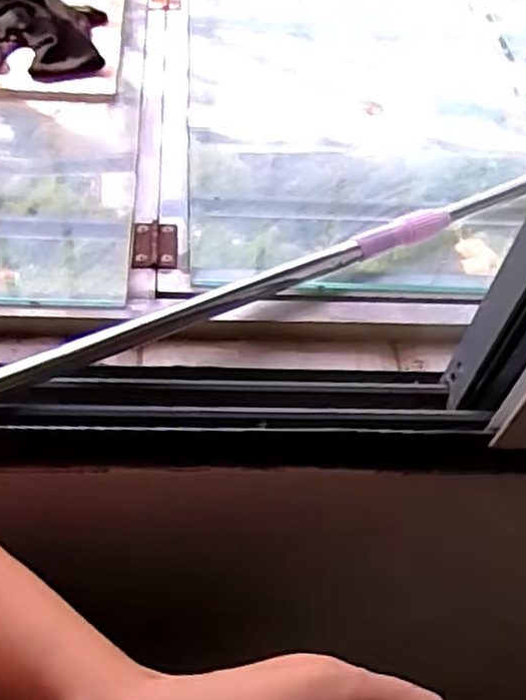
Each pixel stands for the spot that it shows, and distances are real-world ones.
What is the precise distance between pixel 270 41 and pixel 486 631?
0.880 meters

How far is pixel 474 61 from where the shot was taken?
2.670ft

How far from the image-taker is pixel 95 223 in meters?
0.601

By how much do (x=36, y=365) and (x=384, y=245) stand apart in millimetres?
284

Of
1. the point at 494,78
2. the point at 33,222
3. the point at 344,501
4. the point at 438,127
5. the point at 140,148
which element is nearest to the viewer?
the point at 33,222

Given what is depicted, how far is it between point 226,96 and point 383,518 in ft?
1.789

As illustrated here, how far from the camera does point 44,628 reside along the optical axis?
0.293 meters

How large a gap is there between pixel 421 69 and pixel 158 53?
286mm

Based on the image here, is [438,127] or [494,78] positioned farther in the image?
[494,78]

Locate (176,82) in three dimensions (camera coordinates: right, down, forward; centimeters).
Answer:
(-8.7, -26.9, 70.8)

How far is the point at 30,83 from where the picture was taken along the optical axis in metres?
0.679

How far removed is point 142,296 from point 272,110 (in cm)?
27.2

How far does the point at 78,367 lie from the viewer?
484 millimetres

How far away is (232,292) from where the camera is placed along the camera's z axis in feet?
1.708

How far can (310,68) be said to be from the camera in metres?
0.770

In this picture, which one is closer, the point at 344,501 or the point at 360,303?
the point at 360,303

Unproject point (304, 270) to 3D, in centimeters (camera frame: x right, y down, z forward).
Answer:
(3.2, -6.2, 55.7)

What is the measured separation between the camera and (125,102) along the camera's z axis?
69.1cm

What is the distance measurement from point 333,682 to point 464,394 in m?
0.291

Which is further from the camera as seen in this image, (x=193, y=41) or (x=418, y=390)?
(x=193, y=41)

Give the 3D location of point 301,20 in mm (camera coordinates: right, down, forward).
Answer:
(44, -386, 830)

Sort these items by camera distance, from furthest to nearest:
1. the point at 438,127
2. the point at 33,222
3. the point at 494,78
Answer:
the point at 494,78, the point at 438,127, the point at 33,222

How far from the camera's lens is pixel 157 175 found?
0.631 metres
